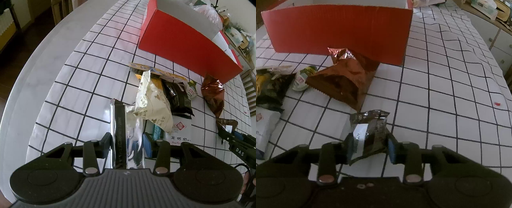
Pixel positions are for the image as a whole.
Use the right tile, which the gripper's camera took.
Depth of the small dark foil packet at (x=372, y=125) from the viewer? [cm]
The depth is 12.9 centimeters.
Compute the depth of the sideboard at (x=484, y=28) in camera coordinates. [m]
About 0.615 meters from the camera.
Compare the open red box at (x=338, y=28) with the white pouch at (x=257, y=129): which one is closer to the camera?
The white pouch, by the look of it.
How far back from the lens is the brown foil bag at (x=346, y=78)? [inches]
About 6.8 inches.
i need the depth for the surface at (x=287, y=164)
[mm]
56 millimeters or so.
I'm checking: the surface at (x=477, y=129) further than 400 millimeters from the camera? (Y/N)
N
